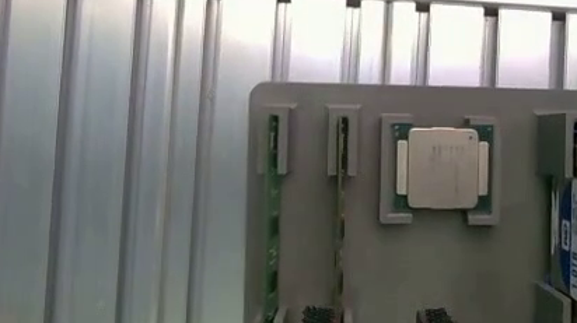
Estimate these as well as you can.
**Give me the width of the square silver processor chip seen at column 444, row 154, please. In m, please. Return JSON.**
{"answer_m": 0.038}

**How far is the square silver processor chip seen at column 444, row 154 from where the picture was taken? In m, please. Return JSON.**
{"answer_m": 0.293}

